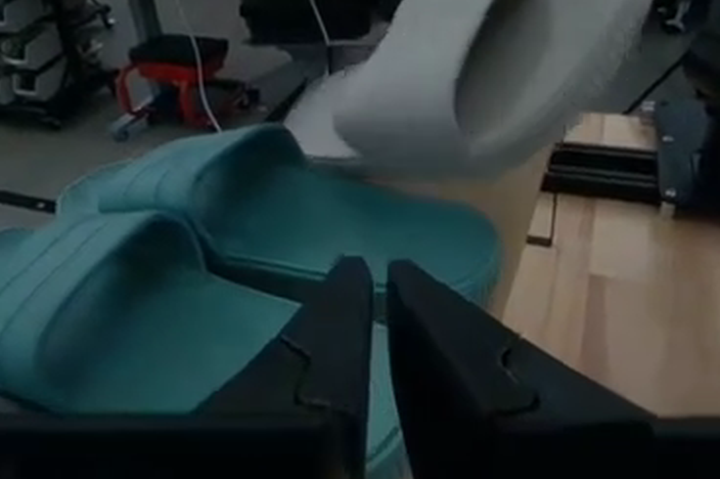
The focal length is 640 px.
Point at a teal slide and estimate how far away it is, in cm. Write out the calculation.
Position in the image: (284, 216)
Edge pixels: (140, 158), (489, 290)
Size in the image = √((489 - 140)² + (290 - 158)²) = 373 px
Physical size ≈ 20.1 cm
Depth = focal length × physical size / size in the image = 640 × 20.1 / 373 = 34.5 cm
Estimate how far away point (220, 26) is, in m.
3.348
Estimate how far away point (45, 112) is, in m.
3.024
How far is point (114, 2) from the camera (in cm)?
378.8
